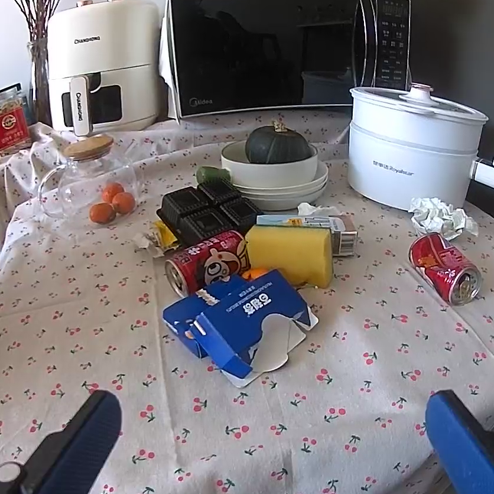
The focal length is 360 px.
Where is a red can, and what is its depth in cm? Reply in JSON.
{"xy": [220, 257], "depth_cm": 37.8}
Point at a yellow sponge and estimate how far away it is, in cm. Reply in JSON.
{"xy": [299, 251], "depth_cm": 36.9}
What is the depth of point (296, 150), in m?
0.514
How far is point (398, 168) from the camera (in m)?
0.492
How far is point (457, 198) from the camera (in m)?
0.517
